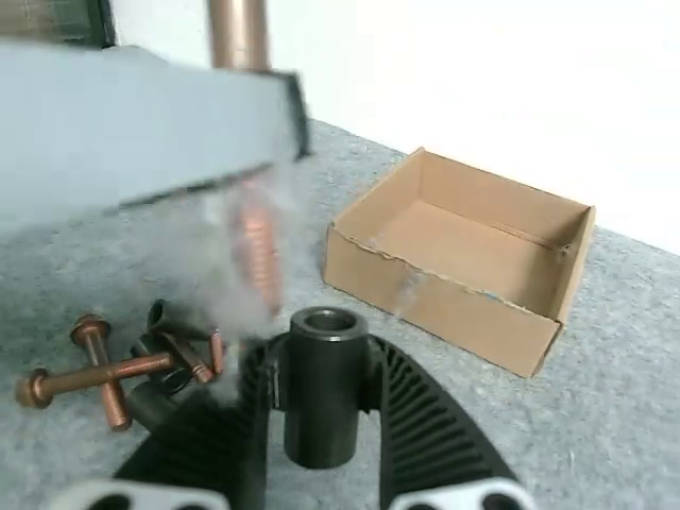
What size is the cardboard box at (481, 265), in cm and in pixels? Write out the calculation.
Physical size ≈ 14.9 cm
Edges: (339, 216), (572, 297)
Size in pixels = √((572 − 339)² + (297 − 216)²) = 247 px
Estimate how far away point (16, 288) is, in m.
0.30
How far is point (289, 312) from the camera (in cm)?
31.0
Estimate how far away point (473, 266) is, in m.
0.37
